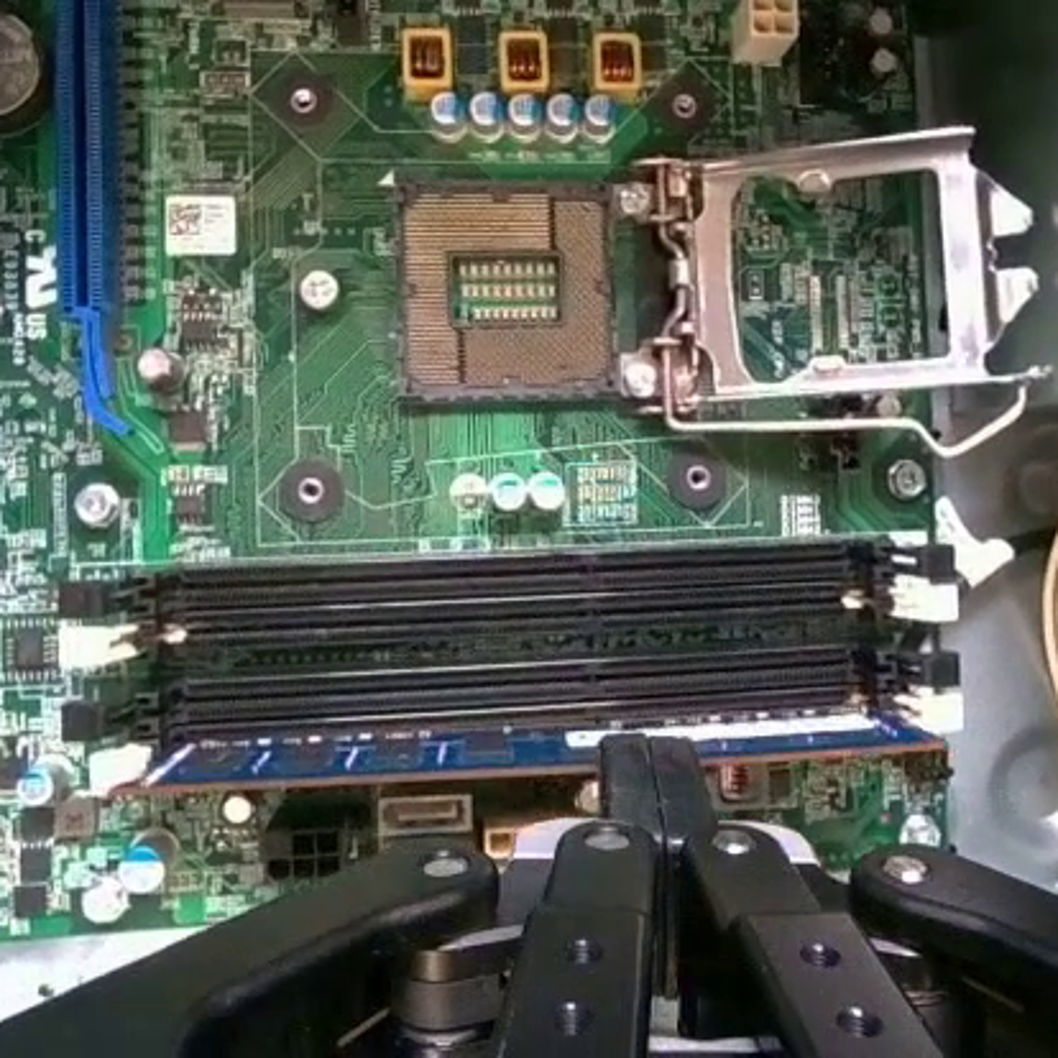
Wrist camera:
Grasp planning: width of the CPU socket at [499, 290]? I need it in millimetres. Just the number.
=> 40
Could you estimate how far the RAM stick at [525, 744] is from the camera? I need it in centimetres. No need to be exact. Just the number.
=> 18
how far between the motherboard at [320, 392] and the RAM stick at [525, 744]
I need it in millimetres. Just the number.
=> 76
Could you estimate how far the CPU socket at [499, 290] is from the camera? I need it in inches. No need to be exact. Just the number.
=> 8
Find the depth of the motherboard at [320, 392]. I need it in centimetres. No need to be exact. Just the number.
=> 19
